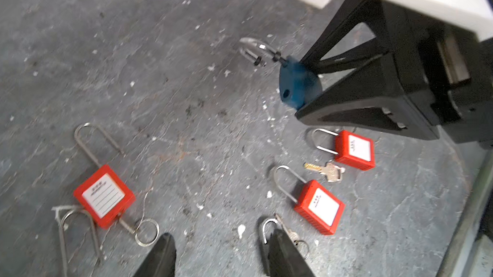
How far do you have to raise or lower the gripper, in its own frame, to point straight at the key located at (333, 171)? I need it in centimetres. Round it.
down 13 cm
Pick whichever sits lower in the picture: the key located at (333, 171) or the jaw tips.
the jaw tips
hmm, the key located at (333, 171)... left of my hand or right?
right
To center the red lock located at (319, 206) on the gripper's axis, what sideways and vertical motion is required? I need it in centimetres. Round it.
right 11 cm and down 13 cm
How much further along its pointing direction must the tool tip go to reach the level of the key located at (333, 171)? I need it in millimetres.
192 mm
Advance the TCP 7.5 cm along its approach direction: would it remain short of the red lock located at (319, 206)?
yes
